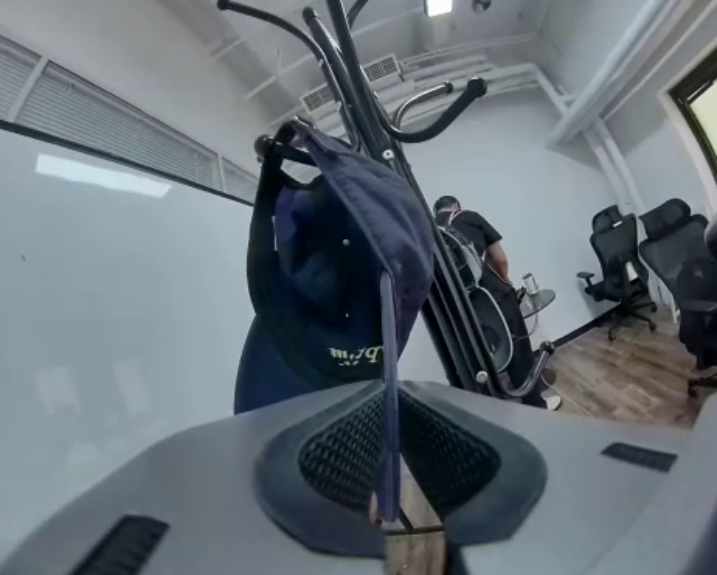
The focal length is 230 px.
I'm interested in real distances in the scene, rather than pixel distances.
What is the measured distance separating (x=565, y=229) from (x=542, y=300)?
0.964 metres

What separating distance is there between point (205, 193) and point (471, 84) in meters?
0.755

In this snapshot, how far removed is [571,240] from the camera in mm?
1714

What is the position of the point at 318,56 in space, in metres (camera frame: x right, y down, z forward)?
(-0.069, -0.320, 0.242)

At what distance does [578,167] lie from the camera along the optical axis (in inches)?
63.99

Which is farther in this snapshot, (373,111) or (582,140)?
(582,140)

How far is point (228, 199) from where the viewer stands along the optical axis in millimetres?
729

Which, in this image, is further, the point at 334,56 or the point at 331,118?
the point at 331,118

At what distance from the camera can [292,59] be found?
1493 millimetres

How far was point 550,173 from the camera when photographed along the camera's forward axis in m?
1.731

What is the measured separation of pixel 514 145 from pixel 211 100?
2738 mm

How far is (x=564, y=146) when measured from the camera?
1654 mm

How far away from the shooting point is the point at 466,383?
0.213 metres

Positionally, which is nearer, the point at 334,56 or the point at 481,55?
the point at 334,56

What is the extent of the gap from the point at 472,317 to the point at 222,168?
5.320 ft

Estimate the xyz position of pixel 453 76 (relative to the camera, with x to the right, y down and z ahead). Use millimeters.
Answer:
(838, -1983, 1575)

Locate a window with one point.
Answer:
(706, 103)

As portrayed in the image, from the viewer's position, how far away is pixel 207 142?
3.893 ft
